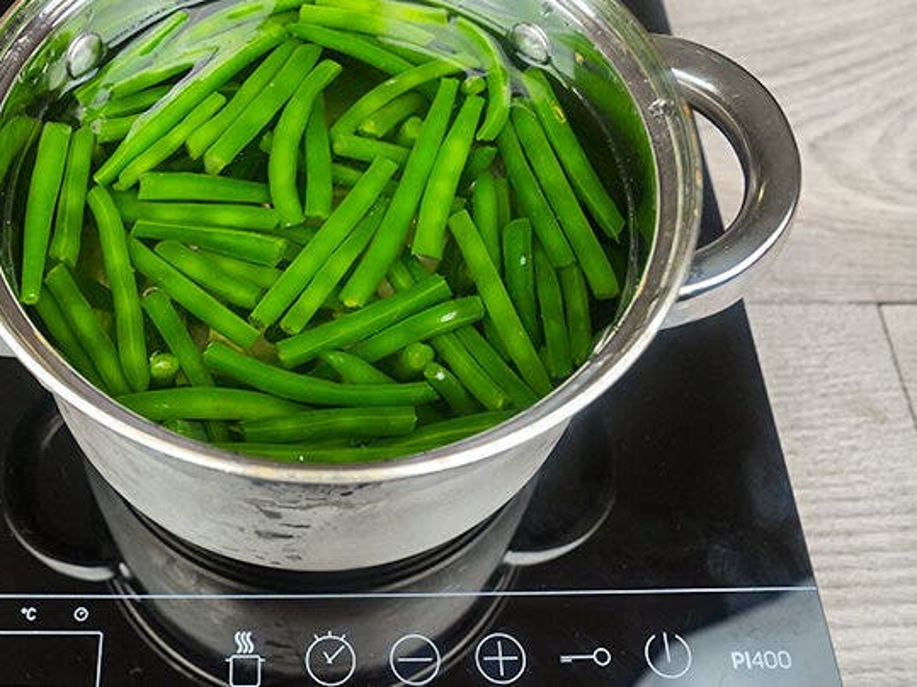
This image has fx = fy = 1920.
Farther one, the pile of green beans located at (308, 223) or pixel (834, 264)? pixel (834, 264)
How far is pixel (841, 199) from me, looking through this camera? (in millimetres) Number only. 784
Estimate the distance that separates the pile of green beans located at (308, 223) and the green bean located at (312, 385). (in millimetres) Number only. 69
For this image, determine the depth of the green bean located at (312, 385). (in millimetres) Number only. 619
Tell me how far into the scene pixel (256, 158) sits, measured from the camera. (in millimetres) Number only. 686
